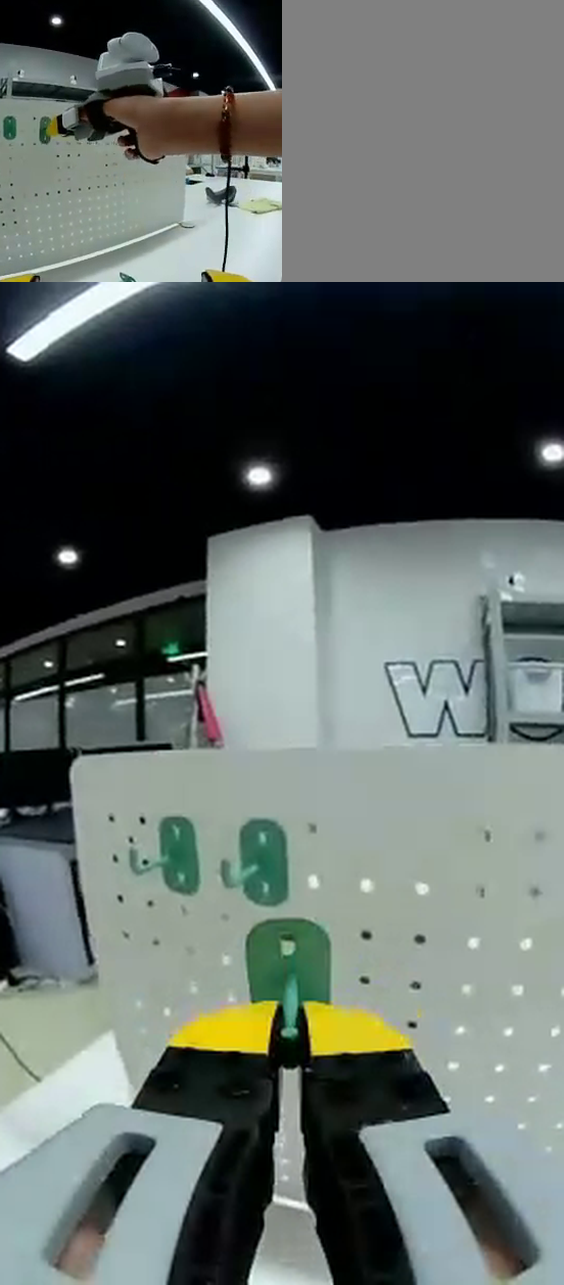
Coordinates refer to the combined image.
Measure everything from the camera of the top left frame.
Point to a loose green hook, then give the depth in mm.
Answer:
(125, 281), 361 mm

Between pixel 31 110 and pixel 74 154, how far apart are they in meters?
0.135

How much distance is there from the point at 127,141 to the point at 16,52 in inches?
121.17

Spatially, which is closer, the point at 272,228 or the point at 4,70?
the point at 272,228

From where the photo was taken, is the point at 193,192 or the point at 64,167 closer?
the point at 64,167

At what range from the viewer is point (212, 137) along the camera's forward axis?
18.0cm

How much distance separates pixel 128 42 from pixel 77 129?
12.8cm

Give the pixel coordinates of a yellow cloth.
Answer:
(260, 203)

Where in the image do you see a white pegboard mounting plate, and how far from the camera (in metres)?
[59,184], 0.426 metres

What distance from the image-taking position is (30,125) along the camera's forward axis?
1.267 feet

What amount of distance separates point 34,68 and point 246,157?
116.36 inches

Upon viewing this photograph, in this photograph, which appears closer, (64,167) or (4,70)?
(64,167)

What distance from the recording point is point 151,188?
63.0 cm

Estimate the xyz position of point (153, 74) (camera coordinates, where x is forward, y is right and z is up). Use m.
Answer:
(0.252, 0.016, 0.081)

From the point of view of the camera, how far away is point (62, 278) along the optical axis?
1.181ft

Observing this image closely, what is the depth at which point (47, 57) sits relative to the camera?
284.7 cm

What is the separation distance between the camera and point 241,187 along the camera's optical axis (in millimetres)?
1477

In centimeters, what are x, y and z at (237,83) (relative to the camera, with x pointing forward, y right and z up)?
(527.4, 259.9, 161.4)

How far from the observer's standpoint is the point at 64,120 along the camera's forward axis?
272mm

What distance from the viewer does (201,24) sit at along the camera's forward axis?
9.803 feet
